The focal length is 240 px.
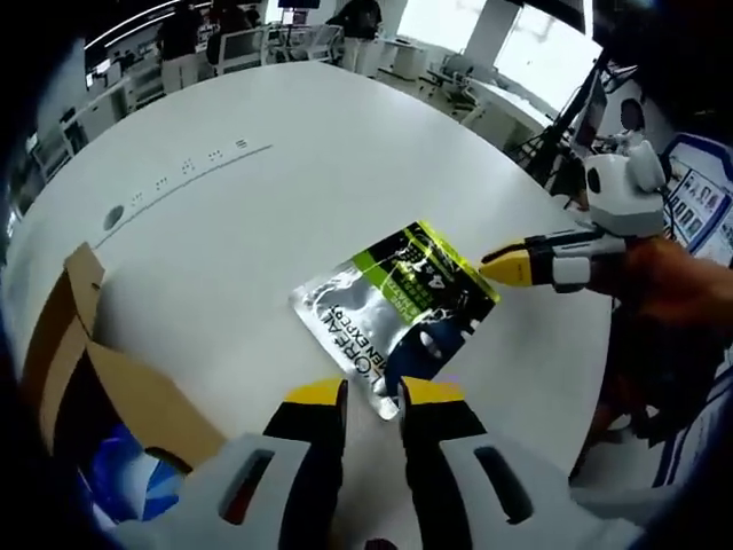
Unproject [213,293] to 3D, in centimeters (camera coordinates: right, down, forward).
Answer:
(-13.4, 1.7, 16.7)

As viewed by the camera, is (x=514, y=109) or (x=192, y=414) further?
(x=514, y=109)

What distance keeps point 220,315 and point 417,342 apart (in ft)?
0.523

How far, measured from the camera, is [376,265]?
215 millimetres

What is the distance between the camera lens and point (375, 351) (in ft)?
0.580

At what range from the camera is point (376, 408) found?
0.155 meters

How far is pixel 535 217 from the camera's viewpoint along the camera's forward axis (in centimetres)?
34.7

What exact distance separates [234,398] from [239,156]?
286 millimetres

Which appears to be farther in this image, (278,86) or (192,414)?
(278,86)

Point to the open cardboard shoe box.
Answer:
[97,384]

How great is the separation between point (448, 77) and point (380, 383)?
14.595 ft

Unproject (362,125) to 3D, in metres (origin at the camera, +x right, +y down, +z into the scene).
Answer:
(-0.023, -0.253, 0.359)

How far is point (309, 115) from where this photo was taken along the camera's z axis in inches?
13.74

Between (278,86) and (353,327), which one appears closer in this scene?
(353,327)

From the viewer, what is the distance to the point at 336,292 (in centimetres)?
19.3

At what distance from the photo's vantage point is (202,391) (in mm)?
128

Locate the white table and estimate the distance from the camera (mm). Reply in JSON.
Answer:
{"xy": [286, 160], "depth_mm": 269}

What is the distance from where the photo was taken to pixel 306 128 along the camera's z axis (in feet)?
1.051

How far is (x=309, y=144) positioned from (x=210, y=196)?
6.11 inches
